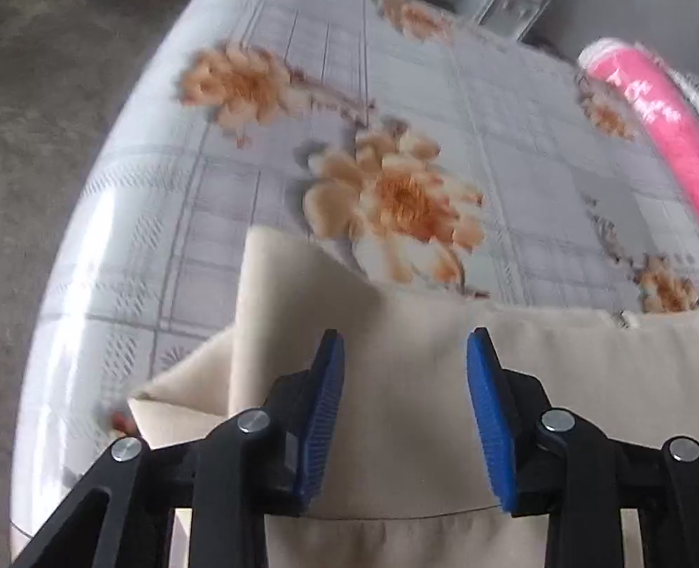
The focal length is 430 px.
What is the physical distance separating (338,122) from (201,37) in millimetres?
130

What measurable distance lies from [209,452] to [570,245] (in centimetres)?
30.2

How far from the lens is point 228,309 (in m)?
0.186

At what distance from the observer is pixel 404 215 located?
25.2cm

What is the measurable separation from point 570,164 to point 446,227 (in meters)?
0.193

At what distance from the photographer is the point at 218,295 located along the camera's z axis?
0.616 feet

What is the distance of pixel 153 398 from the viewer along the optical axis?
0.481 ft

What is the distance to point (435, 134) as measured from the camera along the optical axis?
0.303 m

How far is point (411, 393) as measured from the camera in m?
0.162

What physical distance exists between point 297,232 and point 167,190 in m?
0.072

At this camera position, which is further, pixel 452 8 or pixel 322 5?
pixel 452 8

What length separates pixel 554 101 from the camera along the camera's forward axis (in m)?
0.419

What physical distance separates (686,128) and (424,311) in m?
0.635

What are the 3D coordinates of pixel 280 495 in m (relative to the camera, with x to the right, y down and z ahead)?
(-0.013, 0.038, 0.070)

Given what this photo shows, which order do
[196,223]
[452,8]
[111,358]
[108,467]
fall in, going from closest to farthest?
[108,467], [111,358], [196,223], [452,8]

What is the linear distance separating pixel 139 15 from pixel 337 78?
103.9cm

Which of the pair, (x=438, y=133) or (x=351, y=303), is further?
(x=438, y=133)

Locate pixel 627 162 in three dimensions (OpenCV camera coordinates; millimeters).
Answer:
(322, -137, 411)

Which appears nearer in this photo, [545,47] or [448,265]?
[448,265]

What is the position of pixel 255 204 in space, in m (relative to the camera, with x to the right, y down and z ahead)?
(-0.049, -0.040, 0.217)

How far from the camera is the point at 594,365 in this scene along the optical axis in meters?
0.195

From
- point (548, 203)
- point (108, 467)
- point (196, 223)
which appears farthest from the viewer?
point (548, 203)

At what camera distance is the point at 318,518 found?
13.4cm
